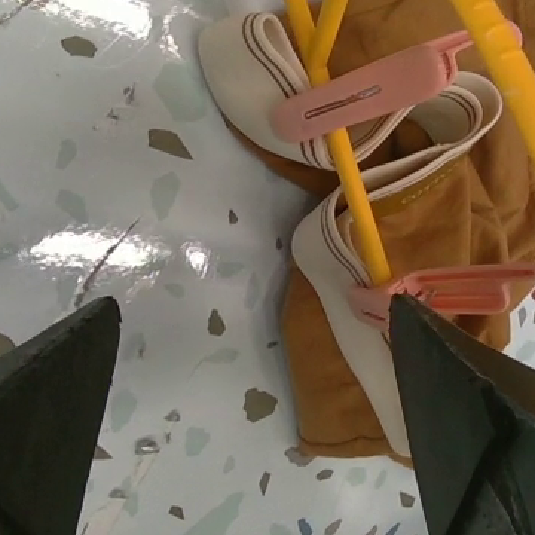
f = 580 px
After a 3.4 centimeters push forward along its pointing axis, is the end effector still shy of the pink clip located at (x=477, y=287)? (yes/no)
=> no
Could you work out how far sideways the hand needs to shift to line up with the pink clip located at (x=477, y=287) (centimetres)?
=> 6.8 centimeters right
